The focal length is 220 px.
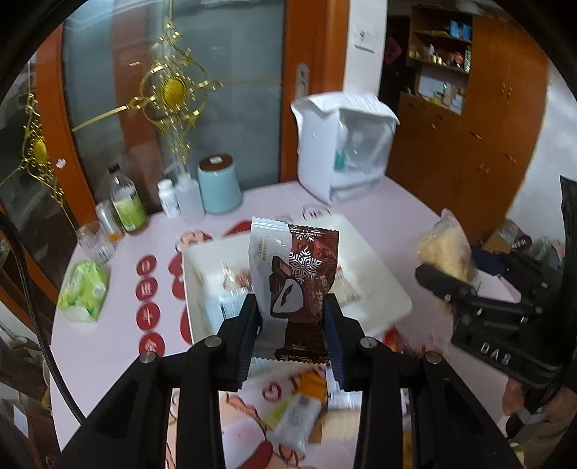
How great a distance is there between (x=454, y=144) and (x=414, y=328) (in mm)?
1760

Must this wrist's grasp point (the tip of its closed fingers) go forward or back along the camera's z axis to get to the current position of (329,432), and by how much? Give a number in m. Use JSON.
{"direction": "forward", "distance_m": 0.066}

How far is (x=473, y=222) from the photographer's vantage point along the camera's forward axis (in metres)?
1.335

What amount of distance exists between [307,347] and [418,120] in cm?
217.9

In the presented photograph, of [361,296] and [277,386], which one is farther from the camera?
[361,296]

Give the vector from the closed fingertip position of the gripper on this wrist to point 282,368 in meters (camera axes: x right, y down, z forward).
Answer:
(-0.006, 0.140, 0.149)

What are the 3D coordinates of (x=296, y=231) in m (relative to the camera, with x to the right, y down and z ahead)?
(0.005, -0.007, 0.114)

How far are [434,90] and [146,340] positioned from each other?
258.2 cm

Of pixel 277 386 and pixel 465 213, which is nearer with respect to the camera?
pixel 277 386

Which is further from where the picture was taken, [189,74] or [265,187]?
[265,187]

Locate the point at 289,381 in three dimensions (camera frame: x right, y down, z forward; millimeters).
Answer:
(4, 199, 282)

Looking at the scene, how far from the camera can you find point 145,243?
0.466 m

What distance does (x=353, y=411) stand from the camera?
21.9cm

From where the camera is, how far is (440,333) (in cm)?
32.8

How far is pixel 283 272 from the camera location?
0.342 feet

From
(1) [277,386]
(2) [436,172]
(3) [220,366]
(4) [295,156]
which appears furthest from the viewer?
(2) [436,172]

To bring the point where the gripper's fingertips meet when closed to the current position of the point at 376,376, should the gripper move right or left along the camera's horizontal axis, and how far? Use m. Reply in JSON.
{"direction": "right", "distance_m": 0.028}

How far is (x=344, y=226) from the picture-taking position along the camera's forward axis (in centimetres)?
42.2

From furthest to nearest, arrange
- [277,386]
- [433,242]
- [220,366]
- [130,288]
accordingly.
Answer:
[130,288], [277,386], [433,242], [220,366]

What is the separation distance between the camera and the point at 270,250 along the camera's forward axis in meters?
0.107

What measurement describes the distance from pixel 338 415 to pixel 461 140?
195.7 centimetres

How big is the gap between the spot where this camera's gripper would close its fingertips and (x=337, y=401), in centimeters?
21.6

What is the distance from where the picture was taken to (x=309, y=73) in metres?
0.476

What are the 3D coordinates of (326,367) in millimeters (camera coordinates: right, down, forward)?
(59, 184, 294)

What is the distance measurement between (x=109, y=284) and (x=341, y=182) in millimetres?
604

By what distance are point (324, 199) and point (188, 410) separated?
574mm

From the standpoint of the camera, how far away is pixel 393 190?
695 mm
